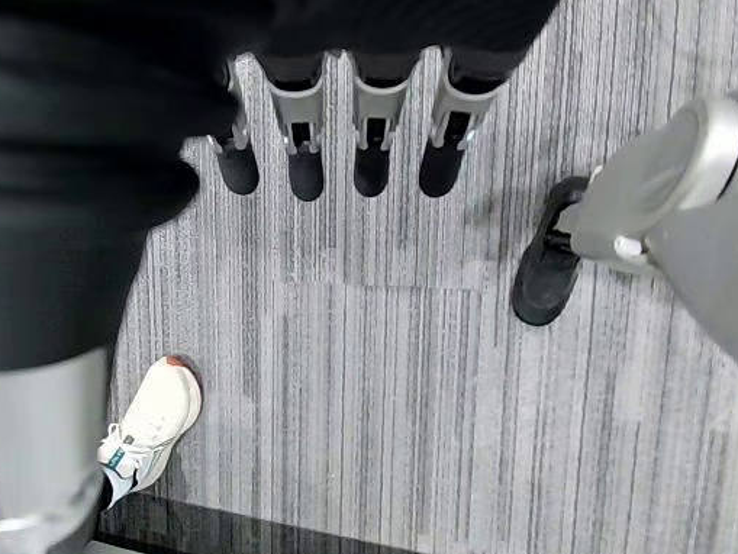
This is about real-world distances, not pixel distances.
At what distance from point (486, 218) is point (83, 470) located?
0.568 metres

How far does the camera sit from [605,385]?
2.027 ft

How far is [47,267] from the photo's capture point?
5.6 centimetres

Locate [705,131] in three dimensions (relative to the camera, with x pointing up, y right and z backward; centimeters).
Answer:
(7.7, 17.6, -26.3)

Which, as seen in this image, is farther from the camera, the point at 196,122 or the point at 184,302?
the point at 184,302

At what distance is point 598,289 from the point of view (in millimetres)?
602

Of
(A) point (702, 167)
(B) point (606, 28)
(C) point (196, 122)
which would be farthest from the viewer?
(B) point (606, 28)

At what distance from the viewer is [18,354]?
61 millimetres

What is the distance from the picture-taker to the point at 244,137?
147 mm

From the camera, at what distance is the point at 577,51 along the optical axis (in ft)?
1.875

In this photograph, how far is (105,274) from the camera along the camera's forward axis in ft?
0.206

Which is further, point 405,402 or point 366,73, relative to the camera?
point 405,402

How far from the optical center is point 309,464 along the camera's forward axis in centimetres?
68.5

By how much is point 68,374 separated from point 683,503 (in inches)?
29.88

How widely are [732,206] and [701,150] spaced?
0.056 meters

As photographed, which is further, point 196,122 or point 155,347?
point 155,347

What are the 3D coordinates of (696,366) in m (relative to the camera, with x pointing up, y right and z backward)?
(-0.107, 0.389, -0.601)

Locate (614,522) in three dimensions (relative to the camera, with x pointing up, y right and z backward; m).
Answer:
(-0.320, 0.315, -0.641)

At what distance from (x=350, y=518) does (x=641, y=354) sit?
1.489ft

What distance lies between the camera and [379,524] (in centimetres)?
68.3

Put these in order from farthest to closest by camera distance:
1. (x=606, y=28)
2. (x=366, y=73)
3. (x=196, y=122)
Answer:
1. (x=606, y=28)
2. (x=366, y=73)
3. (x=196, y=122)

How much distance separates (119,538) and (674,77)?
1.046 meters

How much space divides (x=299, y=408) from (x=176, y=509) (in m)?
0.288
